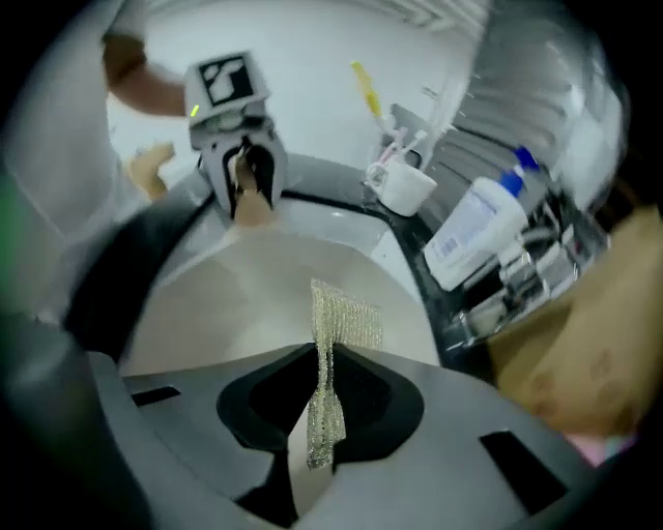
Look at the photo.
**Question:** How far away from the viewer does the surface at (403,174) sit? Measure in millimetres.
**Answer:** 247 millimetres

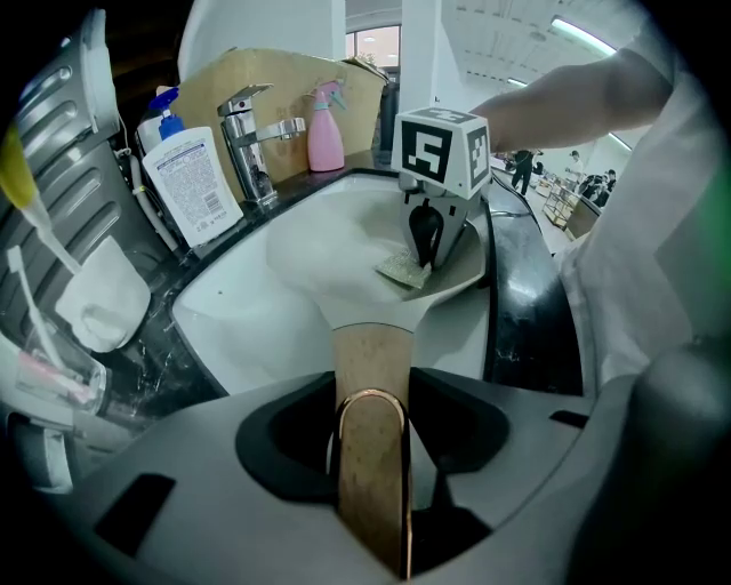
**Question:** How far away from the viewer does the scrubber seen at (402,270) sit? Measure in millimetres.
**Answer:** 267 millimetres

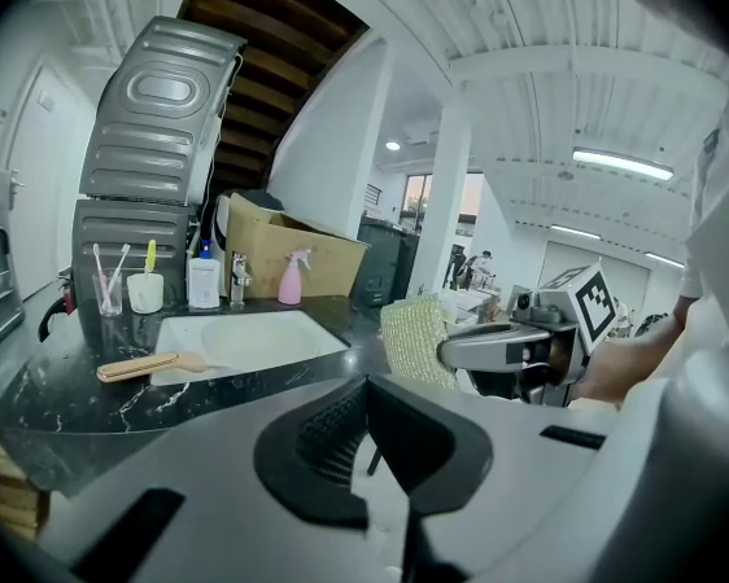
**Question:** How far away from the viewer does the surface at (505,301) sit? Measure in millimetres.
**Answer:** 5289 millimetres

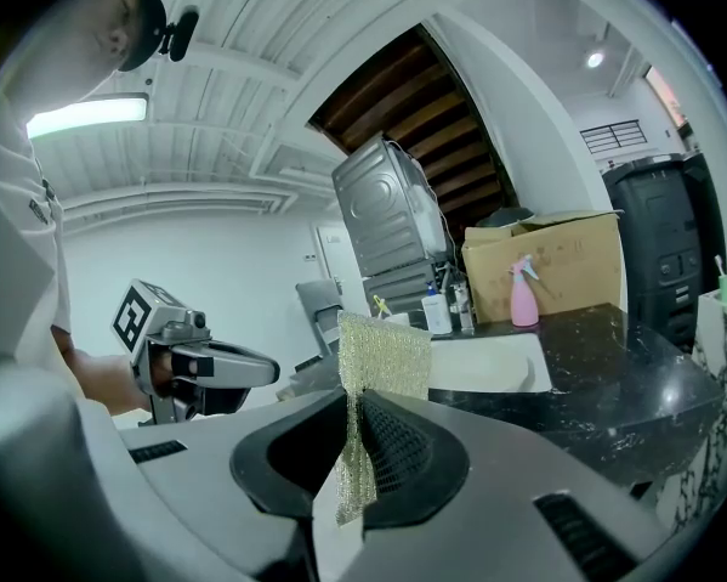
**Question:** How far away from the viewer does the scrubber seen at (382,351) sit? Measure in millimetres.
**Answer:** 116 millimetres

